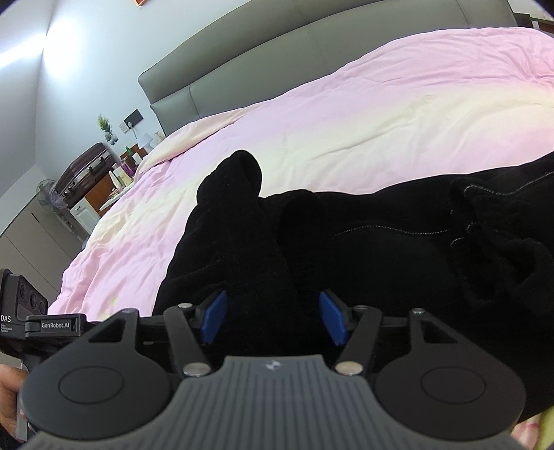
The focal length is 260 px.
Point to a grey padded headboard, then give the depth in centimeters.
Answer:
(312, 59), 82.3 centimeters

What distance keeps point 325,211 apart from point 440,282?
115mm

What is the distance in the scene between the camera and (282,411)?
44 millimetres

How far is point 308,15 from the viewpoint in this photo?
0.757 metres

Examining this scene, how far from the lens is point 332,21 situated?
0.723 meters

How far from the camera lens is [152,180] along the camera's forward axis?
31.85 inches

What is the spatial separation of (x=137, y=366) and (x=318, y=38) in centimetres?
107.9

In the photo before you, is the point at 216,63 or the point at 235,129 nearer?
the point at 235,129

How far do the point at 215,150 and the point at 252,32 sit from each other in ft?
2.171

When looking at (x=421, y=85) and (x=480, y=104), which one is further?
(x=421, y=85)

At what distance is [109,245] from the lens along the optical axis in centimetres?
58.1

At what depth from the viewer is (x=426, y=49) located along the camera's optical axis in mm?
441

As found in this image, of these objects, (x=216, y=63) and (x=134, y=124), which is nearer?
(x=216, y=63)

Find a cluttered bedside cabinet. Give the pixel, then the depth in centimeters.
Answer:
(104,180), 163.5 centimeters

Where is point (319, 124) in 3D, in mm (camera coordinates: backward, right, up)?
(-476, 88, 215)

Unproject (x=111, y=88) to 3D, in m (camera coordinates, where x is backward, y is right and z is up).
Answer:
(-1.335, -1.141, 1.014)

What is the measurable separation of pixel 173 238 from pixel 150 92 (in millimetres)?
1264

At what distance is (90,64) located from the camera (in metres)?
1.199

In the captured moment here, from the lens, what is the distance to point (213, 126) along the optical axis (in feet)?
2.780
